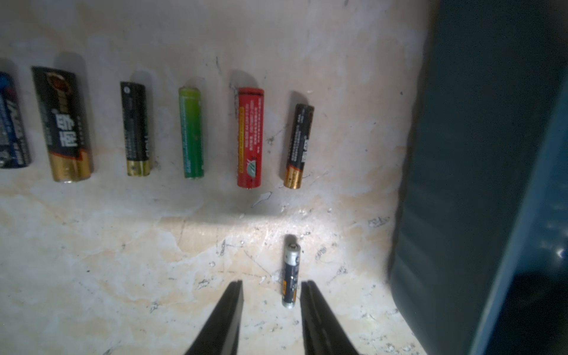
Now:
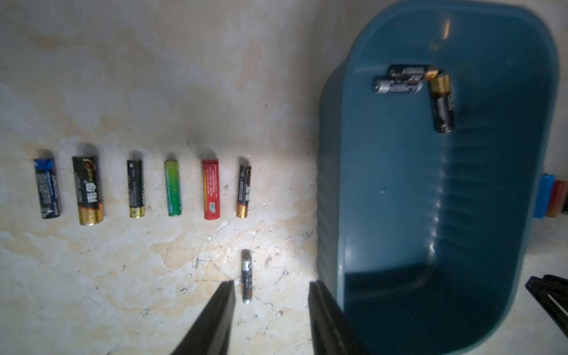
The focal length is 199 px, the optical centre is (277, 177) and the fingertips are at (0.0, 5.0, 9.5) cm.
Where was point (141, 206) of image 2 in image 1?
[144, 159]
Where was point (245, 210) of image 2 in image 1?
[299, 177]
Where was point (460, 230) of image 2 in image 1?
out of view
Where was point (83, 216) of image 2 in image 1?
[58, 169]
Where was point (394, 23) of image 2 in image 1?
out of view
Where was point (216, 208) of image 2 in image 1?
[257, 170]
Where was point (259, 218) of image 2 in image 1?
[315, 191]
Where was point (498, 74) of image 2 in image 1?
out of view
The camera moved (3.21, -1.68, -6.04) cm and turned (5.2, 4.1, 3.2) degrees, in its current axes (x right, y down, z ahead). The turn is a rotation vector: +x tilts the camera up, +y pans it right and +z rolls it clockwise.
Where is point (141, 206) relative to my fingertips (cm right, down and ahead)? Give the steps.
In image 1: (144, 159)
Lens distortion: small, but non-square pixels can throw off triangulation
Estimated depth ≈ 15.8 cm
Right of the camera ≈ -10.8 cm
Down from the camera ≈ 2.1 cm
From the fingertips = (right, down, depth) − fingertips = (-10.8, 2.1, 15.8) − (0.0, 5.0, 9.5) = (-10.8, -2.9, 6.3) cm
Between the fingers? no
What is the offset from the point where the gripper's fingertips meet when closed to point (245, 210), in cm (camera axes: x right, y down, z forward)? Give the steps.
In image 1: (299, 177)
Lens distortion: small
Without the rotation = (299, 177) rotated by (-5.2, -4.1, -3.2) degrees = (285, 194)
Disparity in x = 285 − 245 = 40 px
Pixels from centre = 285 − 277 = 8 px
Depth = (focal length × move right − pixels from centre × move ahead) / disparity = (199 × 3.21 − 8 × (-6.04)) / 40 = (638.79 − (-48.32)) / 40 = 687.11 / 40 = 17.2 cm
Right of the camera ≈ -2.7 cm
Down from the camera ≈ 2.7 cm
From the fingertips = (right, down, depth) − fingertips = (-2.7, 2.7, 17.2) − (0.0, 5.0, 9.5) = (-2.7, -2.3, 7.7) cm
Between the fingers? no
